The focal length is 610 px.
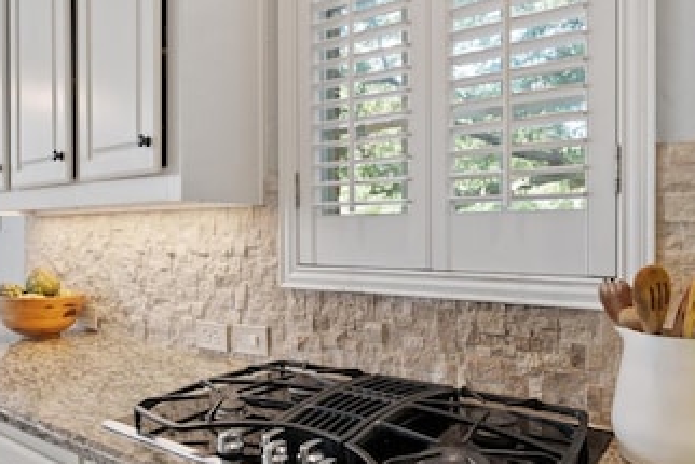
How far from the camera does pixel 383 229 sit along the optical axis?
4.67 feet

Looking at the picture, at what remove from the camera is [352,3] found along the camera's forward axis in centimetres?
146

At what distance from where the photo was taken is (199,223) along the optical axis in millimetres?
1788

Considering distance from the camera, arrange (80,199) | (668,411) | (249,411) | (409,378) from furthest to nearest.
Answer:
(80,199) → (409,378) → (249,411) → (668,411)

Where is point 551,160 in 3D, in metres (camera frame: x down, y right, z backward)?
(-0.14, 0.38, -1.22)

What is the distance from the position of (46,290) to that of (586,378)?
1.62 meters

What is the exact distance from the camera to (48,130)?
1.75 m

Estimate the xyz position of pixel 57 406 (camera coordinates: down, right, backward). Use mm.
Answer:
(354, -591, -1167)

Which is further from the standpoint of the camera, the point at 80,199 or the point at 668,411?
the point at 80,199

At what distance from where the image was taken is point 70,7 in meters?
1.70

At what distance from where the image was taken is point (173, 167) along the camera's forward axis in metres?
1.46

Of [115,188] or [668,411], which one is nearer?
[668,411]

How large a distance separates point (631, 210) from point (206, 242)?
3.65ft

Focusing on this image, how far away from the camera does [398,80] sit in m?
1.40

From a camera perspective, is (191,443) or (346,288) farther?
(346,288)

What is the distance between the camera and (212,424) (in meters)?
1.01

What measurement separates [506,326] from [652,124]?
460mm

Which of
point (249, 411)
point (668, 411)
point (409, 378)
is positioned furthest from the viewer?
point (409, 378)

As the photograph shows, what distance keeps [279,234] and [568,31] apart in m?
0.80

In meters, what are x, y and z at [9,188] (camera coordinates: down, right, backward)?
(-0.14, -1.12, -1.90)

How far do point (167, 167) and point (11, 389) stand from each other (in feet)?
2.04

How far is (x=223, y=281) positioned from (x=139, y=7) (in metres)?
0.76

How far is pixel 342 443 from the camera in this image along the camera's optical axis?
2.91 feet
